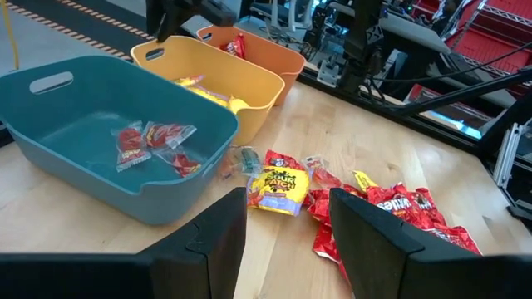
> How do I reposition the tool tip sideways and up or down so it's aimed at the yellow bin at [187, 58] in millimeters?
left: 150 mm, up: 49 mm
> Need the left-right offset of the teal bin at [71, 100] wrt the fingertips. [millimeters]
left: 241 mm
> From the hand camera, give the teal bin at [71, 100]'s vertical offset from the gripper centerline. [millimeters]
up: 6 mm
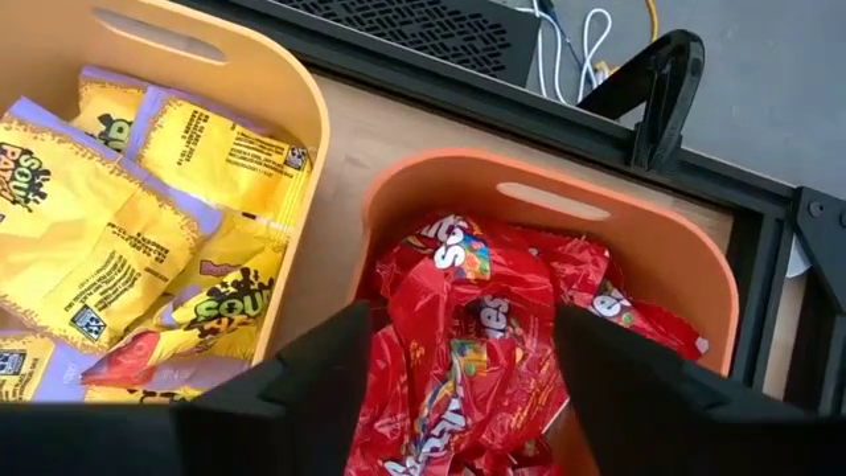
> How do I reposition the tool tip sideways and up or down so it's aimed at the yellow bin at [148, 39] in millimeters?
left: 114 mm, up: 70 mm
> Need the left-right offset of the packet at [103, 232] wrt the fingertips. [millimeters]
left: 134 mm
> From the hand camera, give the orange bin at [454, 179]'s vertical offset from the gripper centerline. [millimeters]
up: 19 mm
